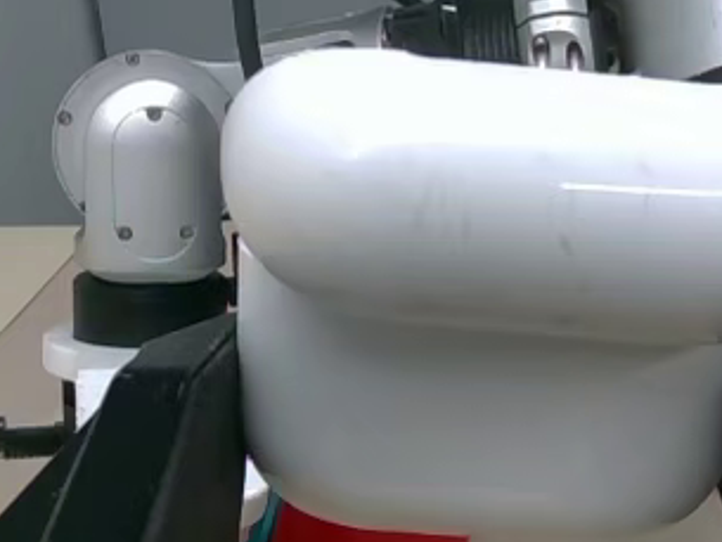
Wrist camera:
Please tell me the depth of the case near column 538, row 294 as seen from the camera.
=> about 7.3 centimetres
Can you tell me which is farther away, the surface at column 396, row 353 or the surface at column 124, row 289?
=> the surface at column 124, row 289
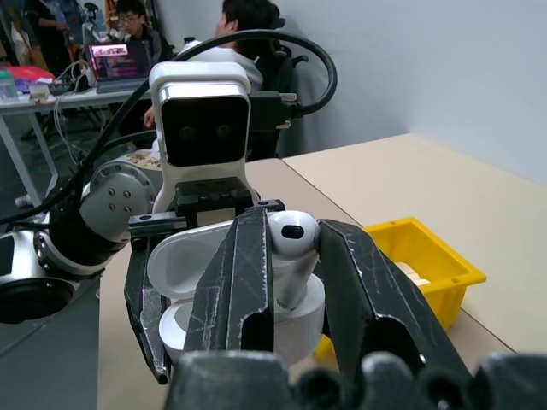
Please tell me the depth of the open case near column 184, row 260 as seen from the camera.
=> about 11.5 centimetres
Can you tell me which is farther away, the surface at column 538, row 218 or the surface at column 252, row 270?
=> the surface at column 538, row 218
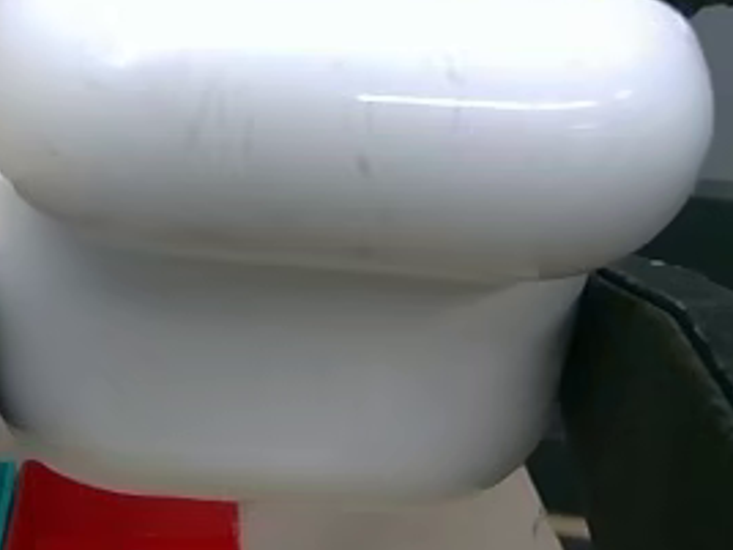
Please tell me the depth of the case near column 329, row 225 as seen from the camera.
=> about 7.6 centimetres
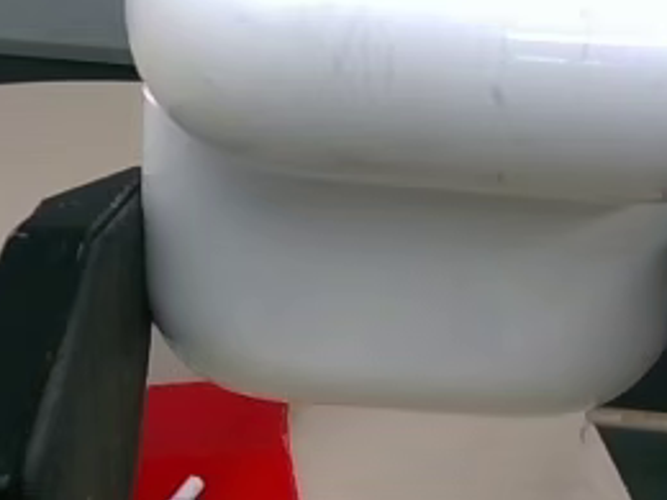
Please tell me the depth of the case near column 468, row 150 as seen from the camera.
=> about 7.5 centimetres
